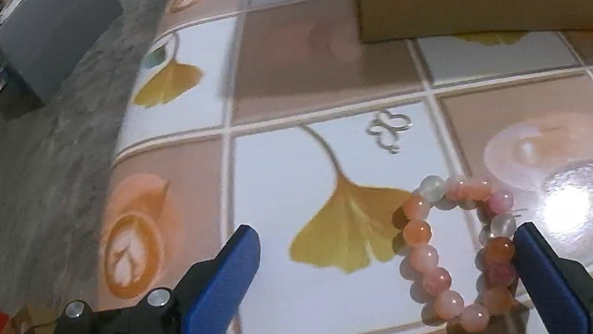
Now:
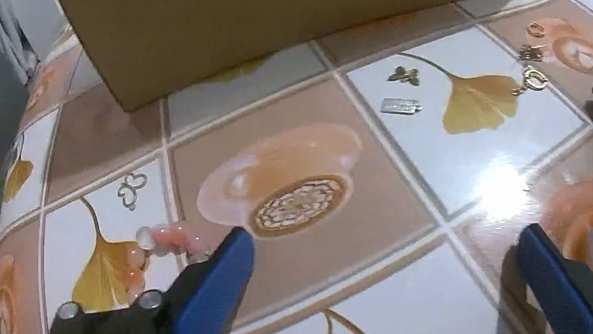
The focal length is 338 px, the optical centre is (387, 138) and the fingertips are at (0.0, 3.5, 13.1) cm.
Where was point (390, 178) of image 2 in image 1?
out of view
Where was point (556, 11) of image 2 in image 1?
out of view
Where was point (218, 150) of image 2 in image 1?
[496, 111]
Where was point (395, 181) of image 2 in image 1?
out of view
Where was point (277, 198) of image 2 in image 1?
[564, 172]
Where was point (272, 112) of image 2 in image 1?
[544, 90]
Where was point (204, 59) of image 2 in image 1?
[467, 15]
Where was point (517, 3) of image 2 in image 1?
out of view
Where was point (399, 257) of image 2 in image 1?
out of view
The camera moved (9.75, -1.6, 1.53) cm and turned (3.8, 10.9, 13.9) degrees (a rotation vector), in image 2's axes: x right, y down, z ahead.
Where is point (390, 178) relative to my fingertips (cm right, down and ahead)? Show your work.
Same point in image 1: out of view, so can't triangulate
Depth ≈ 13.4 cm
Right of the camera = (x - centre x) * depth / focal length = (390 - 387) * 13.4 / 338 = 0.1 cm
Down from the camera = (y - centre y) * depth / focal length = (178 - 138) * 13.4 / 338 = 1.6 cm
Offset = (right, down, depth) - fingertips = (0.1, 1.6, 13.4) - (0.0, 3.5, 13.1) = (0.1, -1.9, 0.3) cm
Is that point where the fingertips would close? maybe
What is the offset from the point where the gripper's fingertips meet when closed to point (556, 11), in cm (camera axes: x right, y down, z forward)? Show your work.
Same point in image 1: out of view, so can't triangulate
Depth ≈ 21.5 cm
Right of the camera ≈ 12.5 cm
Down from the camera ≈ -9.4 cm
Offset = (right, down, depth) - fingertips = (12.5, -9.4, 21.5) - (0.0, 3.5, 13.1) = (12.5, -12.9, 8.4) cm
Is that point where the fingertips would close? no
